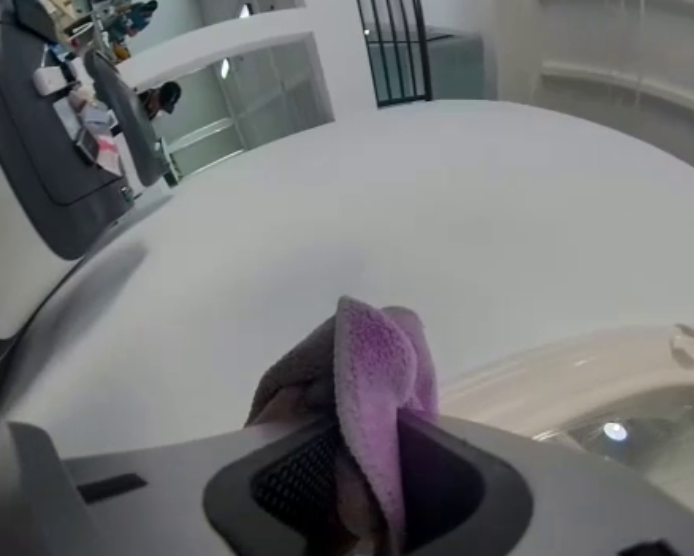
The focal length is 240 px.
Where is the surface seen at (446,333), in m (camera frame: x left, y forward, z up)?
(-0.082, 0.184, -0.046)

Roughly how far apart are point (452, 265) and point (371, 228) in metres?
0.133

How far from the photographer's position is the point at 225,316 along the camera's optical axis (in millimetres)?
276

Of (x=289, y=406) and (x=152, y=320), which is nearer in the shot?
(x=289, y=406)

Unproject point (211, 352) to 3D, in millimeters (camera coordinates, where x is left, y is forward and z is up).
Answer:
(148, 238, -79)

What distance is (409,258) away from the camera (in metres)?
0.266

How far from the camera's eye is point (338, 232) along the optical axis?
0.350 meters

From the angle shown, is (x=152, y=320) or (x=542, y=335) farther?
(x=152, y=320)

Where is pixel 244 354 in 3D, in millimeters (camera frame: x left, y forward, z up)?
(103, 226, -75)

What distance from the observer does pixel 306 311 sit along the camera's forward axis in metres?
0.247

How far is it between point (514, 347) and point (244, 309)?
27.8 centimetres

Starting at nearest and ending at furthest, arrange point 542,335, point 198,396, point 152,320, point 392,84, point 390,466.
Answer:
point 390,466
point 542,335
point 198,396
point 152,320
point 392,84

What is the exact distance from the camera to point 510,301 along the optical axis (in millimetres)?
186

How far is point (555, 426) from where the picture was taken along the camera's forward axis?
8.0 centimetres

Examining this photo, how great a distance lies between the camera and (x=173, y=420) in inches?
7.28

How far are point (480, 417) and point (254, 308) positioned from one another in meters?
0.250

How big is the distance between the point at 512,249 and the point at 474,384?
19.1 centimetres

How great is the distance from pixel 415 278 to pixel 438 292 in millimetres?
31

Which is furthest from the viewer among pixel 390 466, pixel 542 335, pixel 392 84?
pixel 392 84

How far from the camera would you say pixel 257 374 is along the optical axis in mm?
204

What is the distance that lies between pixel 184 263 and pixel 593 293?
607mm

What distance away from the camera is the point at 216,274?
1.167ft
